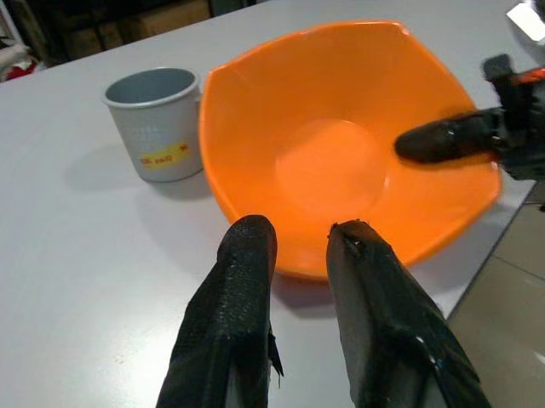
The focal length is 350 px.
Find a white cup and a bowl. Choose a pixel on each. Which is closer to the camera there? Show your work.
White cup: pixel (152, 104), depth ≈ 26.3 cm
Bowl: pixel (305, 114), depth ≈ 28.9 cm
Comparison: 26.3 < 28.9
Closer to the camera: white cup
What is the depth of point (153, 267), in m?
0.266
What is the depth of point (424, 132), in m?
0.248
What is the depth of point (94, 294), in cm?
25.1
